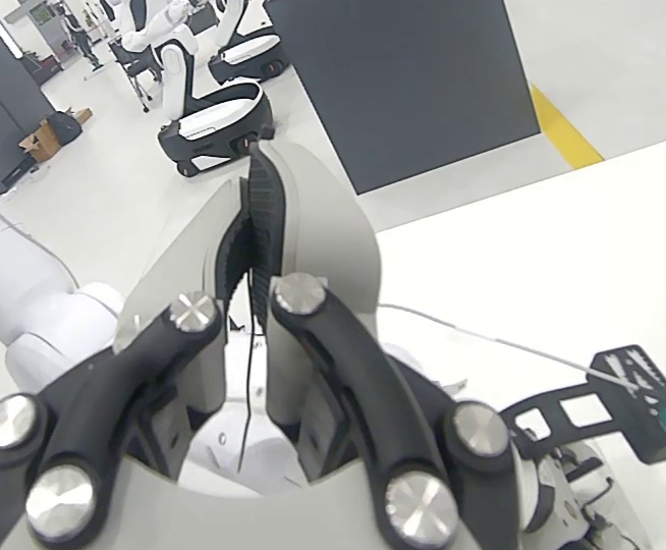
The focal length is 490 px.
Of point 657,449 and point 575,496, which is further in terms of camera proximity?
point 575,496

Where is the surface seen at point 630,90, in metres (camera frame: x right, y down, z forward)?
(1.141, -0.709, 1.954)

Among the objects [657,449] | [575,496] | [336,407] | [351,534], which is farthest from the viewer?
[575,496]

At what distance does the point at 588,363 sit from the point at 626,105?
1.73 meters

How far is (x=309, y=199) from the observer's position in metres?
0.10

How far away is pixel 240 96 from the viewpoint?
2744mm

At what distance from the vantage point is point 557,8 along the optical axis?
2609 millimetres

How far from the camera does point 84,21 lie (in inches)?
199.23

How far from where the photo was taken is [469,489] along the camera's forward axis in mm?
75

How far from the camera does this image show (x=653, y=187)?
674 millimetres

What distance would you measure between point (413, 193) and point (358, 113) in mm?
392

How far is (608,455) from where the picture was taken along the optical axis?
0.50m

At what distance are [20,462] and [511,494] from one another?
0.07 meters

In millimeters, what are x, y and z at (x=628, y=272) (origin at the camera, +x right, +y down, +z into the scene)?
(328, -9, 611)

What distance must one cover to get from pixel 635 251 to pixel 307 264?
2.069 ft

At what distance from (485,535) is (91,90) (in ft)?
19.15

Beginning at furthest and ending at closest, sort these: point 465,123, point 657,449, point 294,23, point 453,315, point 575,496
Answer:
point 465,123, point 294,23, point 453,315, point 575,496, point 657,449

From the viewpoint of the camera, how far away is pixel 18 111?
149.25 inches

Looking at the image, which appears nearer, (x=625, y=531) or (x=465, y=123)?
(x=625, y=531)

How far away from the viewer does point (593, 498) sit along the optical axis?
444mm

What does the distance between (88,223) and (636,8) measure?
312.0 cm

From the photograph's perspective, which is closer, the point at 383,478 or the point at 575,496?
the point at 383,478

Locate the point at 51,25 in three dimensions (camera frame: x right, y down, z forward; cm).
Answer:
(-327.9, -295.7, 494.7)
